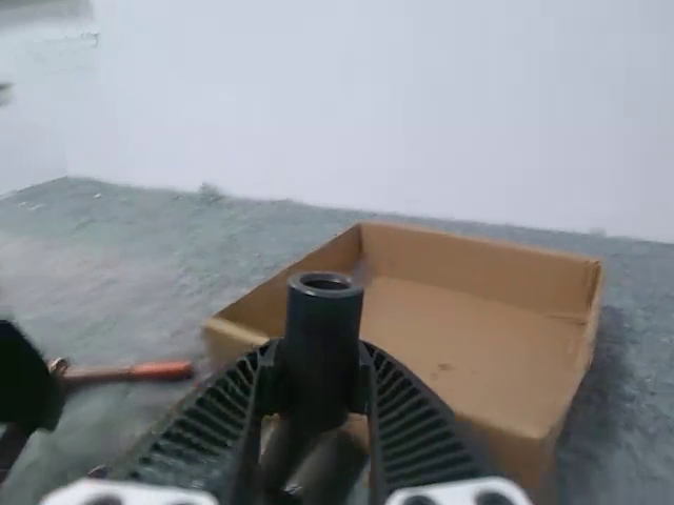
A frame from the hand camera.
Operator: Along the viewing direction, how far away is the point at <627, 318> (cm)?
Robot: Approx. 27.9 centimetres.
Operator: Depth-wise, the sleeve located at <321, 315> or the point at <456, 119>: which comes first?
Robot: The sleeve located at <321, 315>.
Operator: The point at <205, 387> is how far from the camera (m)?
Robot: Approx. 0.101 metres.
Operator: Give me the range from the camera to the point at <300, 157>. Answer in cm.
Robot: Approx. 55.7 centimetres.
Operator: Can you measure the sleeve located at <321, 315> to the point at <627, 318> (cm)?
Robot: Approx. 24.5 centimetres.
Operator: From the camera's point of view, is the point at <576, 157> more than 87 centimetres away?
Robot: No.
